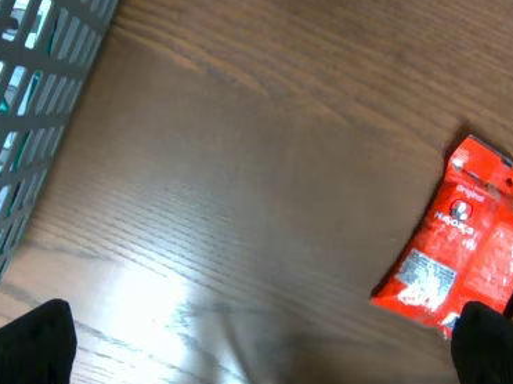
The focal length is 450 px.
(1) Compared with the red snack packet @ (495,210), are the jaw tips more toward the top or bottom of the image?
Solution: bottom
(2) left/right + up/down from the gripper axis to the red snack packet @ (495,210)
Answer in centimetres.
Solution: right: 19.6 cm, down: 12.4 cm
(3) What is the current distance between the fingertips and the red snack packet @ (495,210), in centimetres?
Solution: around 34.0 cm
